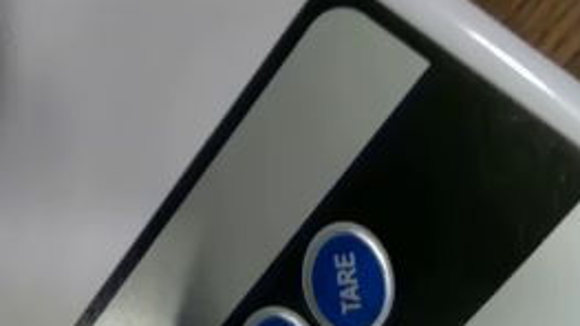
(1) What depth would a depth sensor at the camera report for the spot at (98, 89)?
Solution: 8.4 cm
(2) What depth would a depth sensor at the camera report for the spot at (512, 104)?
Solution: 8.3 cm
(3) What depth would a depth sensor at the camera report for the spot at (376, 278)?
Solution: 8.9 cm
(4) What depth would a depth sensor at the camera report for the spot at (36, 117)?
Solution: 8.5 cm
